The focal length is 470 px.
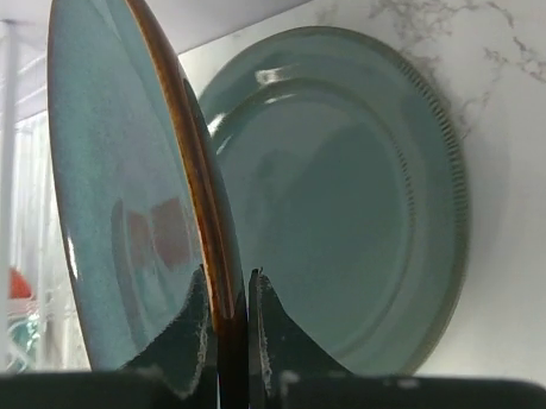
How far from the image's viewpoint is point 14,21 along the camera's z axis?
1.066 feet

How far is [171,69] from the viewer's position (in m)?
0.12

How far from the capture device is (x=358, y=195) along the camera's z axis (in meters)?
0.24

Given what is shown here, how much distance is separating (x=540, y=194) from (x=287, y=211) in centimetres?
12.9

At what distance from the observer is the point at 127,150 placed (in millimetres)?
198

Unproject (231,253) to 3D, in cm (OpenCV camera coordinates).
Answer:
(-1.0, 1.1, 10.5)

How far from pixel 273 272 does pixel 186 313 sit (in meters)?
0.18

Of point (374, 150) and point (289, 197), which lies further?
point (289, 197)

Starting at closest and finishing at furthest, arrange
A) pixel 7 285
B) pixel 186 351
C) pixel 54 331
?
pixel 186 351 → pixel 7 285 → pixel 54 331

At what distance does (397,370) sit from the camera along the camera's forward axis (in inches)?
8.53

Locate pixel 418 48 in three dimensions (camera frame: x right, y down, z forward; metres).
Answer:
(0.072, -0.078, 0.240)

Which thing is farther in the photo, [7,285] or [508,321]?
[7,285]

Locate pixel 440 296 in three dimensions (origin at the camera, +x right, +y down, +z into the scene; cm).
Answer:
(7.2, 4.0, 20.3)

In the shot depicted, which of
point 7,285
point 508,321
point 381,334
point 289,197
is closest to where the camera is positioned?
point 508,321

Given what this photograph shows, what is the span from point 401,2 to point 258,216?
143mm

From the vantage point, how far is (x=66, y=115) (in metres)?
0.23

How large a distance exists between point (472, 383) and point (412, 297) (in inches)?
7.40

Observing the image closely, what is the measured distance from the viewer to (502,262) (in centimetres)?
20.6

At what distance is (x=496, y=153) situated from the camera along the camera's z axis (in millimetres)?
211

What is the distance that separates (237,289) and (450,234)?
129 mm

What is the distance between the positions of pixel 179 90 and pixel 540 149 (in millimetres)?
160

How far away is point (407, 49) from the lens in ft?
0.80

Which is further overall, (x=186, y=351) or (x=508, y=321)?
(x=508, y=321)
